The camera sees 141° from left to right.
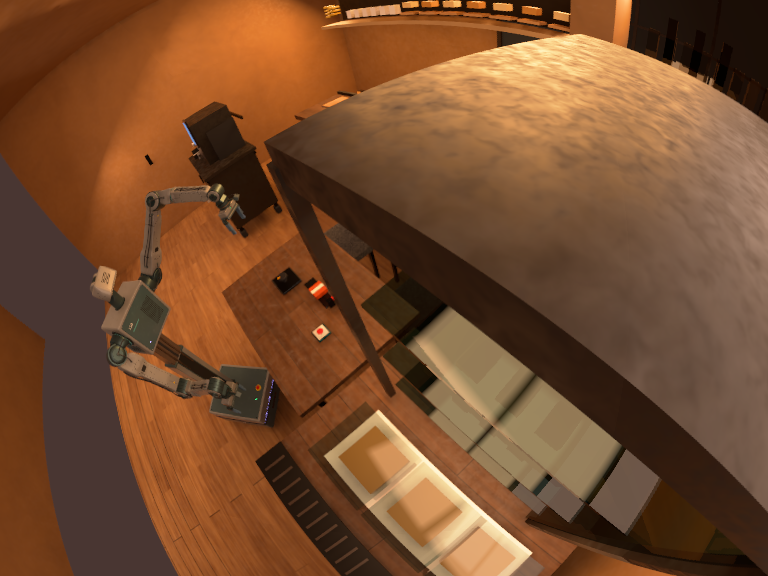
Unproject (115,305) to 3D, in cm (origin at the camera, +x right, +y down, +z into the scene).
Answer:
(-129.5, 8.4, 111.9)

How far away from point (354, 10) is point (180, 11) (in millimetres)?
2636

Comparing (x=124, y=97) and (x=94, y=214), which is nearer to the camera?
(x=124, y=97)

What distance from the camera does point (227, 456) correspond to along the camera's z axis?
2.125m

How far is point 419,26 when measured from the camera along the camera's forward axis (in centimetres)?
314.0

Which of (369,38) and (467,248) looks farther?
(369,38)

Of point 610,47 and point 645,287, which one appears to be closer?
point 645,287

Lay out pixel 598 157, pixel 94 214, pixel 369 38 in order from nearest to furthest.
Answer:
1. pixel 598 157
2. pixel 94 214
3. pixel 369 38

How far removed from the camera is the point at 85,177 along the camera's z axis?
277.8 centimetres

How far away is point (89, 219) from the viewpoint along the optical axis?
10.224ft

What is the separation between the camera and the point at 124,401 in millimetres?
2543

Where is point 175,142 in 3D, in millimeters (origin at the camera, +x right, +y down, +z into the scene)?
(-3084, -2152, 3566)

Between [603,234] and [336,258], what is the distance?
6.495 feet

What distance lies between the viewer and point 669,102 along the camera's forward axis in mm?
376

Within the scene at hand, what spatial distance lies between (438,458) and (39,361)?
22.270 ft

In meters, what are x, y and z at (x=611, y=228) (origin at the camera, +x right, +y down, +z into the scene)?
(0.196, -0.051, 0.217)

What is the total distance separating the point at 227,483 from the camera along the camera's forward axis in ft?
6.511

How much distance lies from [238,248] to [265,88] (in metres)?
2.709

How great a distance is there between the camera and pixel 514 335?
0.231 meters

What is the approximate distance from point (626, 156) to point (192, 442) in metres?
3.206

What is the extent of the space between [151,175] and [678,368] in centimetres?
531.6

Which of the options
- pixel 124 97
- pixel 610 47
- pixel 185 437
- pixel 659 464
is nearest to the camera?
pixel 659 464

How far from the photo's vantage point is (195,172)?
4073mm
